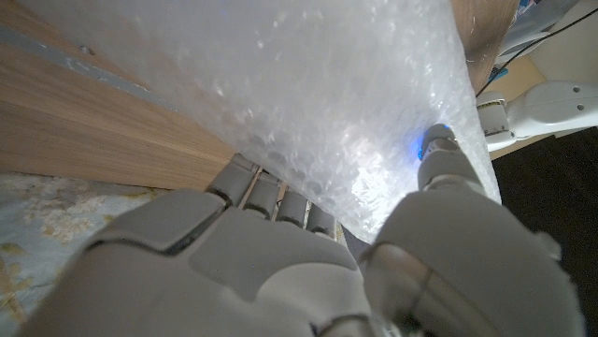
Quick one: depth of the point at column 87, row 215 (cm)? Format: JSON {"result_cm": 38}
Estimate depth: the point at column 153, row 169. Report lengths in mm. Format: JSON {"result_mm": 429}
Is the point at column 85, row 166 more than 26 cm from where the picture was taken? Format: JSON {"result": true}
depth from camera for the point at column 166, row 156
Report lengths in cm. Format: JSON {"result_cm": 40}
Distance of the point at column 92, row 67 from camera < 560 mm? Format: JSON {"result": true}
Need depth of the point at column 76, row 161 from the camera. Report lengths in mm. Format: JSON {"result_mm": 349}
